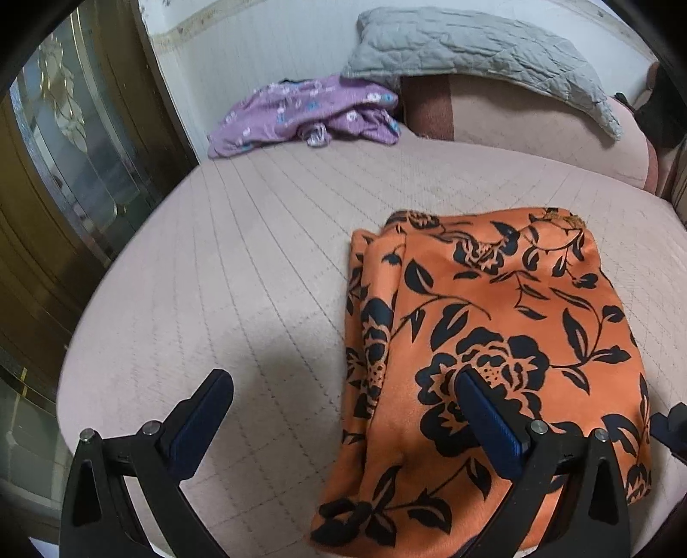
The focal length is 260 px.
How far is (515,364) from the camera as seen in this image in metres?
0.118

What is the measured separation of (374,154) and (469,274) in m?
0.336

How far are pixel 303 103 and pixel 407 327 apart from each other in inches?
19.77

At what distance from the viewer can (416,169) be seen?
1.200 ft

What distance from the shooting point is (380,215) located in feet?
0.980

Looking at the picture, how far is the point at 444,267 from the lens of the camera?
0.570ft

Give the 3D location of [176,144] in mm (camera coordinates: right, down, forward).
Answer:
(-668, -607, 776)

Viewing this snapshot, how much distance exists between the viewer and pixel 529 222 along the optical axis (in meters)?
0.200

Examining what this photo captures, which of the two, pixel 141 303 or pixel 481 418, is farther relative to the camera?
pixel 141 303

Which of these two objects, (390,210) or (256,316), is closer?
(256,316)

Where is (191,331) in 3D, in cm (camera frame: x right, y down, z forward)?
(-15.3, 3.6, 23.5)

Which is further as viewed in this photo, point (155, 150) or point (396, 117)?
point (155, 150)

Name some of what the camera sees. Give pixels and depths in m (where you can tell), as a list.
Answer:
- pink bolster [536, 128]: 0.371 m
- grey quilted pillow [472, 51]
- crumpled purple flowered garment [300, 112]: 0.429 m
- pale quilted bed [236, 257]: 0.294 m

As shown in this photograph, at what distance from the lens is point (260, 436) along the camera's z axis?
16.5 centimetres

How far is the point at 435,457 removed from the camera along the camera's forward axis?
0.343 ft

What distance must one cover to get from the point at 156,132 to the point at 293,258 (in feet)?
3.152

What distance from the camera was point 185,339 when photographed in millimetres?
230

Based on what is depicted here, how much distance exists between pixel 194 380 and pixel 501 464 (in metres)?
0.231
